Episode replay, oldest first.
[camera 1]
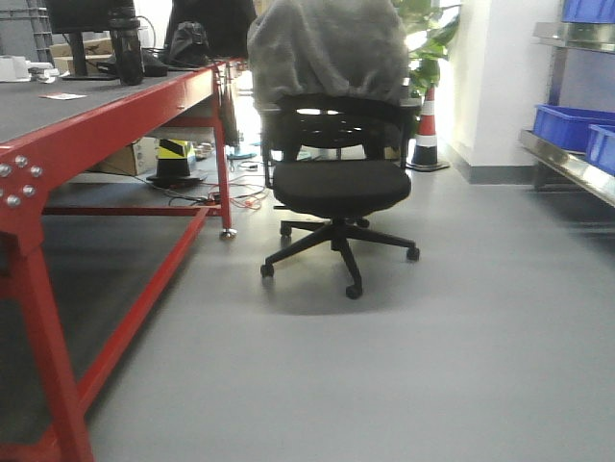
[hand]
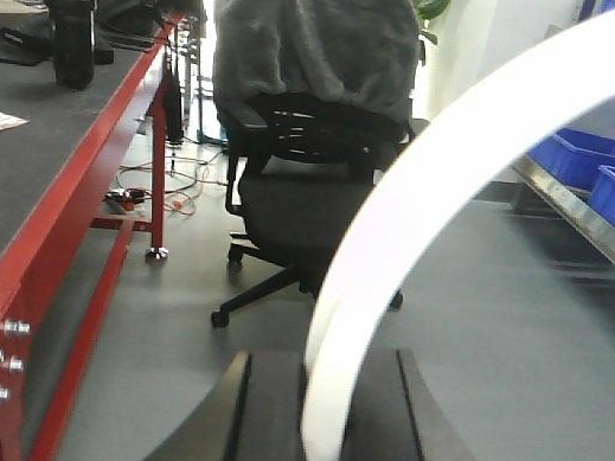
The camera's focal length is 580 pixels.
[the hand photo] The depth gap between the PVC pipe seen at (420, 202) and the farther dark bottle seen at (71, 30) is 1.09 metres.
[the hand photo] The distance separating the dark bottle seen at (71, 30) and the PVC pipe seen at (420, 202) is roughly 1.24 metres.
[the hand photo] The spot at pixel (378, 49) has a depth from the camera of 1.81 metres.
